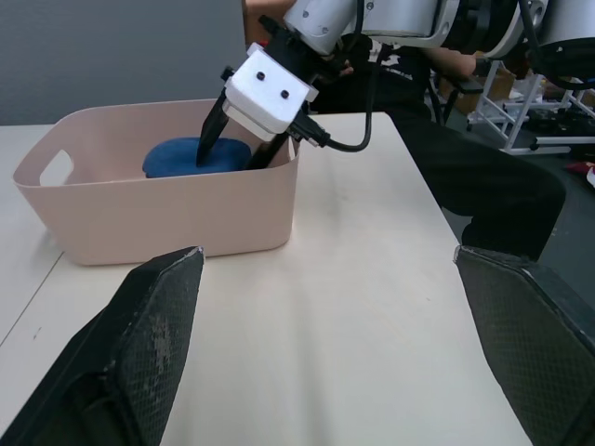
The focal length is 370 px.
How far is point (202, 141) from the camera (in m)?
0.31
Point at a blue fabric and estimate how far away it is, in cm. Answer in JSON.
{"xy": [172, 158], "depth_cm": 33.3}
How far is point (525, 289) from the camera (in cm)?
7.0
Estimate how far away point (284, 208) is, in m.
0.32
